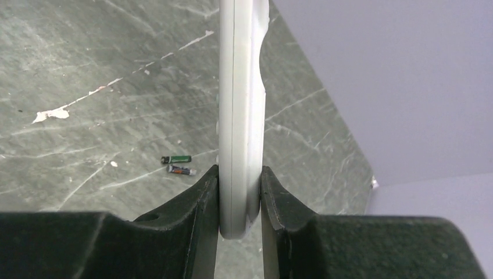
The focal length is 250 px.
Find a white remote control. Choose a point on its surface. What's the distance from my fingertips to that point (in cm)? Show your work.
Where the fingertips would meet: pixel (241, 170), depth ≈ 14.9 cm
White remote control: pixel (239, 104), depth ≈ 11.1 cm
Forward = object depth − fingertip depth = 11.1 − 14.9 = -3.8 cm
Right of the fingertips ≈ 0.1 cm
Down from the fingertips ≈ -3.3 cm
Total distance = √(forward² + right² + down²) = √((-3.8)² + 0.1² + (-3.3)²) = 5.0 cm
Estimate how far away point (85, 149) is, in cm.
28.9
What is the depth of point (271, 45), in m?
0.605
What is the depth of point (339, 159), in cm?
68.4
